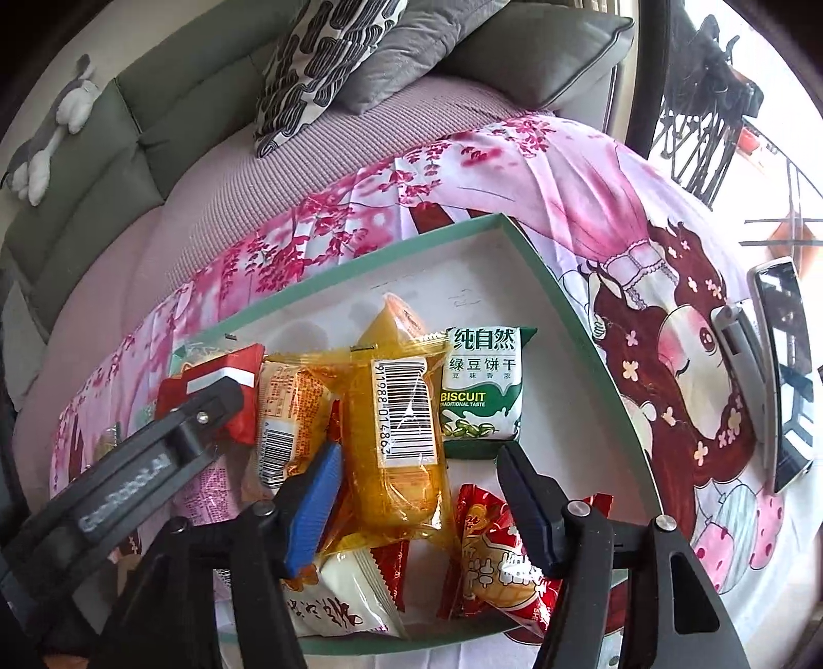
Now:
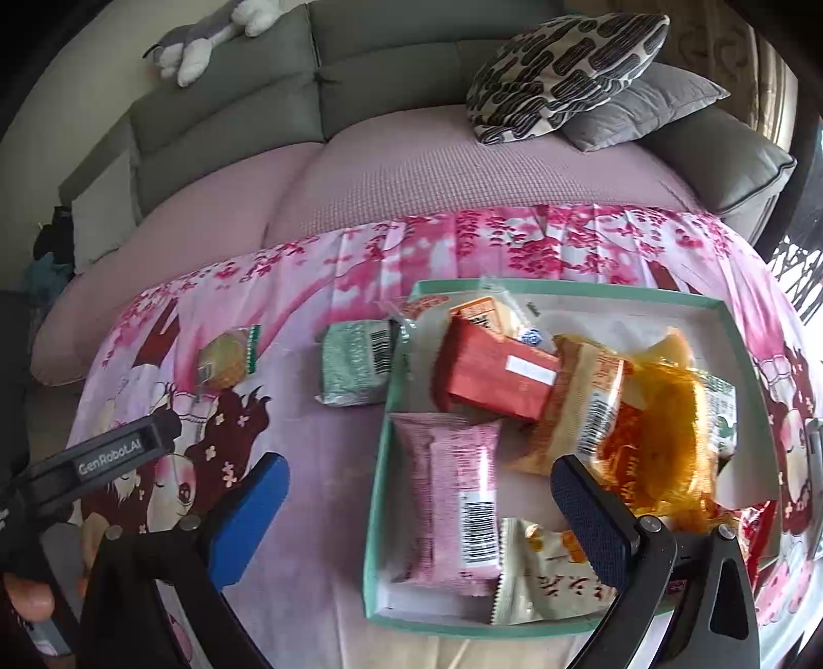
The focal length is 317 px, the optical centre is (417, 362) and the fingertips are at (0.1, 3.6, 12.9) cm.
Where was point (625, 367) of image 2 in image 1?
[306, 379]
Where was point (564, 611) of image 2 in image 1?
[323, 631]
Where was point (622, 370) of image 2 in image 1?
[298, 385]
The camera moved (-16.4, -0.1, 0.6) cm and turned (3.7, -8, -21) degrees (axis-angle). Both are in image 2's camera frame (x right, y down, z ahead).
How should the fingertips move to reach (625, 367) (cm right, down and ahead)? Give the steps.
Match in image 1: (306, 379)
Lens distortion: too large to triangulate
Depth by eye ≈ 16.4 cm
Right of the camera ≈ 12.7 cm
Down from the camera ≈ 0.3 cm
From the fingertips = (right, down, depth) − fingertips = (12.7, 0.3, 16.4) − (0.1, 3.6, 12.9) = (12.6, -3.3, 3.5) cm
Would the fingertips close on that exact spot? no
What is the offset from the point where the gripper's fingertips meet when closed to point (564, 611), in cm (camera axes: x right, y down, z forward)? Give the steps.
Match in image 1: (323, 631)
Lens distortion: too large to triangulate
Depth by eye ≈ 11.5 cm
Right of the camera ≈ 7.8 cm
Down from the camera ≈ 13.2 cm
From the fingertips = (right, down, depth) − fingertips = (7.8, 13.2, 11.5) − (0.1, 3.6, 12.9) = (7.7, 9.6, -1.4) cm
Would the fingertips close on that exact spot? no
